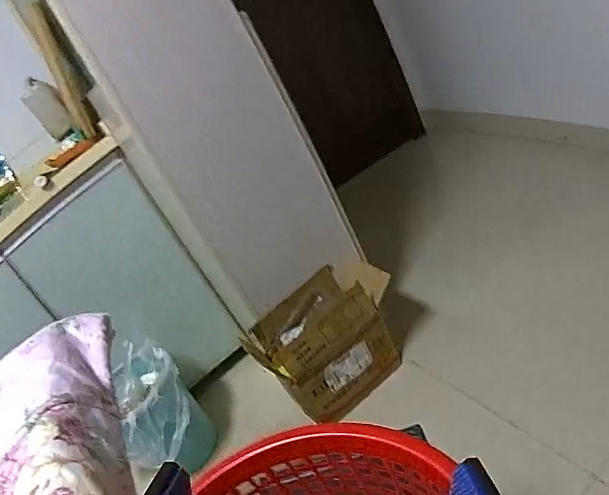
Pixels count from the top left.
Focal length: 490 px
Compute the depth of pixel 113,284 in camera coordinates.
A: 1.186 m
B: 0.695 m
A: 1.186 m

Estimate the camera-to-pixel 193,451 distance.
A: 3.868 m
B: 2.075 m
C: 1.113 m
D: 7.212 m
C: 1.113 m

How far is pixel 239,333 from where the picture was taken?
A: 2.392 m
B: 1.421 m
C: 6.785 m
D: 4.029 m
B: 1.421 m

